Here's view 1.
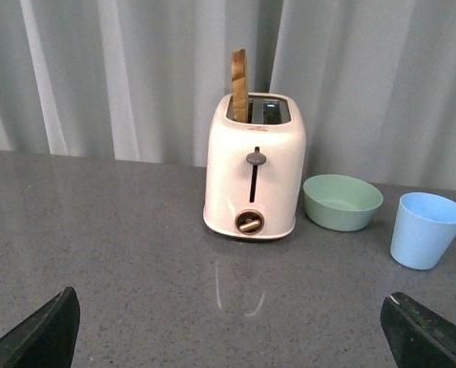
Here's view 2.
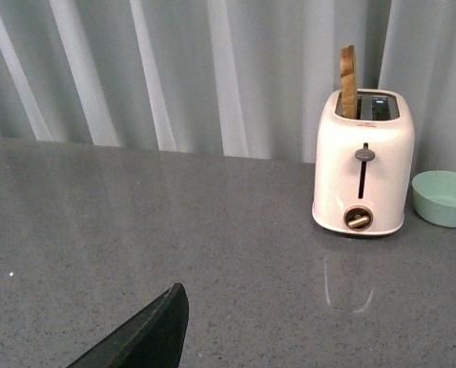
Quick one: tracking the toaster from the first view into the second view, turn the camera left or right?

right

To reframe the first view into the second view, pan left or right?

left

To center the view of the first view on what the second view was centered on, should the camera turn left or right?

left

